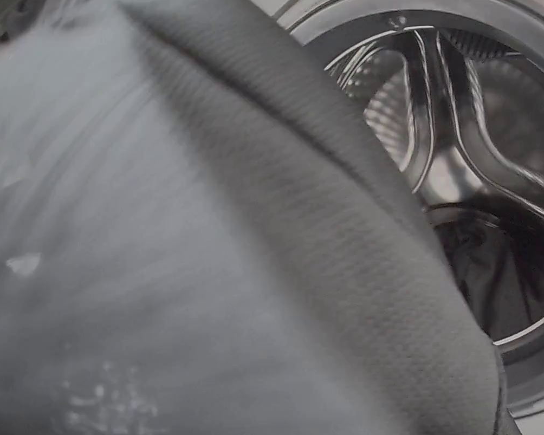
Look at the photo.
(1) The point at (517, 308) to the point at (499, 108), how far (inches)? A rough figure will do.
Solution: roughly 11 inches
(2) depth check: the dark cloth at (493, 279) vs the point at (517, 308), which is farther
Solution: the dark cloth at (493, 279)
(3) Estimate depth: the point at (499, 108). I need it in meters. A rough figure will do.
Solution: roughly 0.32 meters
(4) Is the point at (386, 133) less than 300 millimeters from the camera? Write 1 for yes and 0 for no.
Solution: 0
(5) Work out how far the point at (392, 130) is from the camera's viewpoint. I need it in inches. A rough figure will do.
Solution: roughly 17 inches
